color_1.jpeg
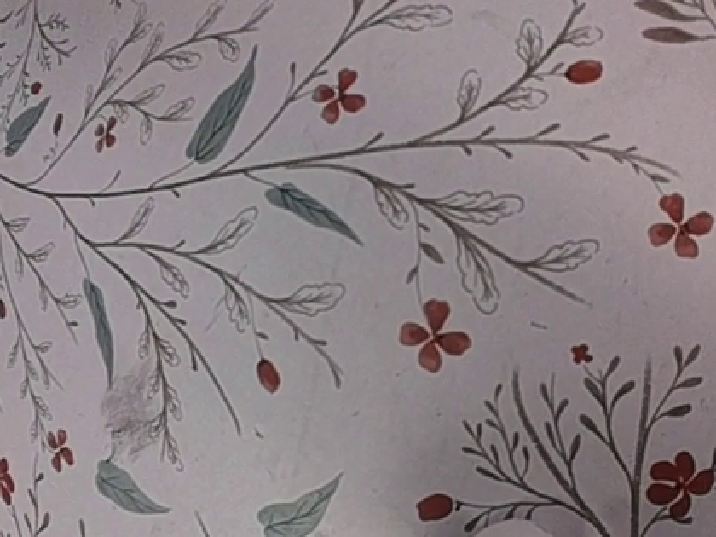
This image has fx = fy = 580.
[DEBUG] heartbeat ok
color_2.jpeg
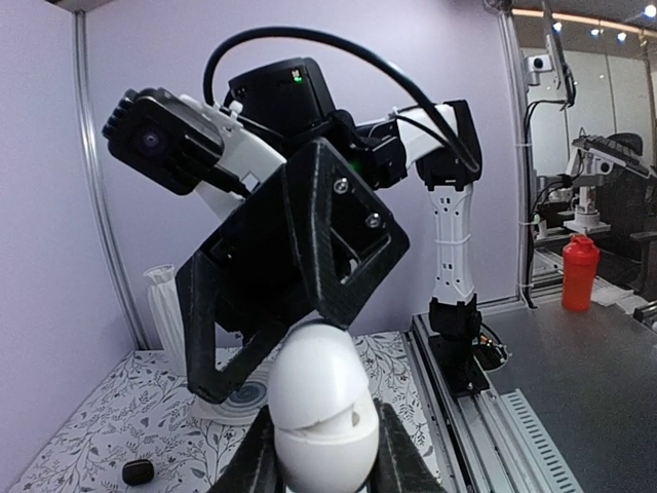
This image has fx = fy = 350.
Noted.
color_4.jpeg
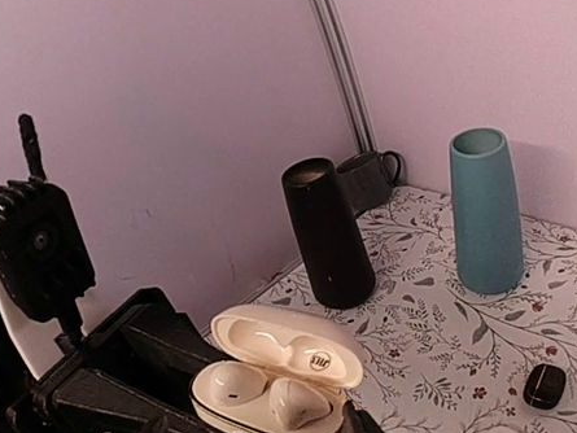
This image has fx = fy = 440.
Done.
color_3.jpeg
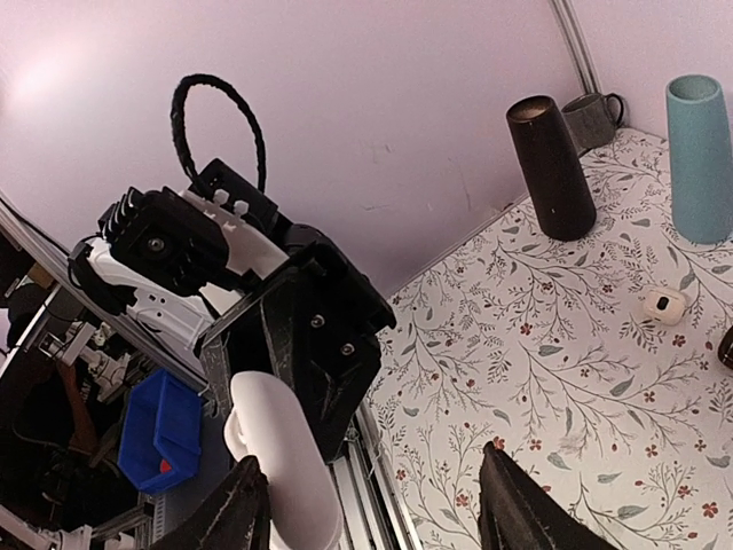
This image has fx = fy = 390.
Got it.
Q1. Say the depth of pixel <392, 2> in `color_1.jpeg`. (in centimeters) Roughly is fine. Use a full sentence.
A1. Relative to the camera, pixel <392, 2> in `color_1.jpeg` sits at a depth of 14cm.

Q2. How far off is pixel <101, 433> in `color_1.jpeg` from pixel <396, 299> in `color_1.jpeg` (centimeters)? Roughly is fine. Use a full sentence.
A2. The segment joining pixel <396, 299> in `color_1.jpeg` and pixel <101, 433> in `color_1.jpeg` has a length of 10cm.

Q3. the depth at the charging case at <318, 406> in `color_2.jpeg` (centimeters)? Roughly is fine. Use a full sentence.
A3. The depth of the charging case at <318, 406> in `color_2.jpeg` is 6cm.

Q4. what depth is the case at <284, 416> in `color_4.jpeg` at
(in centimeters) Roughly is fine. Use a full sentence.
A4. Seen from the camera, the case at <284, 416> in `color_4.jpeg` lies at a depth of 12cm.

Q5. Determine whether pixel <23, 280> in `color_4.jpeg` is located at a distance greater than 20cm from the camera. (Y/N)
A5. N

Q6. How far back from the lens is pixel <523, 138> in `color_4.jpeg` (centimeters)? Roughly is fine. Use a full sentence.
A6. From the lens, pixel <523, 138> in `color_4.jpeg` is about 60cm away.

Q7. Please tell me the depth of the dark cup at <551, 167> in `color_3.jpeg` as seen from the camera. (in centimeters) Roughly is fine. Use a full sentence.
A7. The estimated depth of the dark cup at <551, 167> in `color_3.jpeg` from the camera is 47cm.

